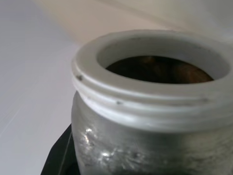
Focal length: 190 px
range to the point at x=181, y=61 ... 7.3 centimetres
distance the point at x=178, y=107 to the point at x=181, y=61 ... 2.0 centimetres
proximity winner the point at x=191, y=103 vs the point at x=65, y=173 ... the point at x=65, y=173
